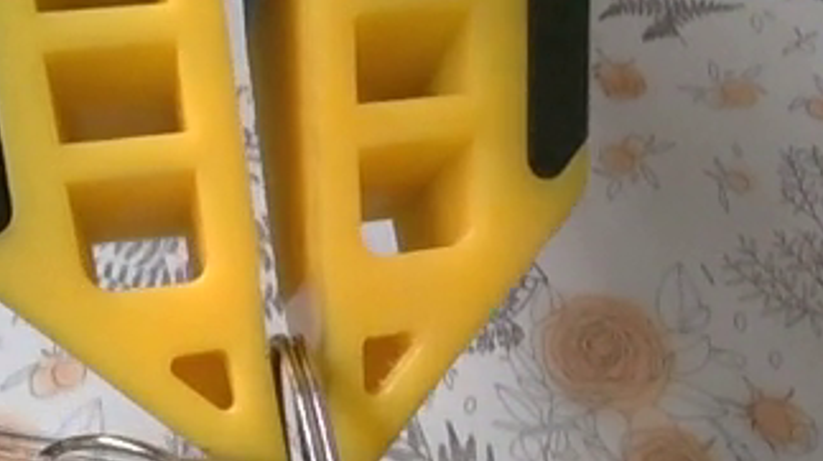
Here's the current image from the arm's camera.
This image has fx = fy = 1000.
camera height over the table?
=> The camera is at 11.1 inches.
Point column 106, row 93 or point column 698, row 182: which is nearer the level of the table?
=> It's point column 698, row 182.
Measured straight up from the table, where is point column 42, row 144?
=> It's 8.4 inches up.
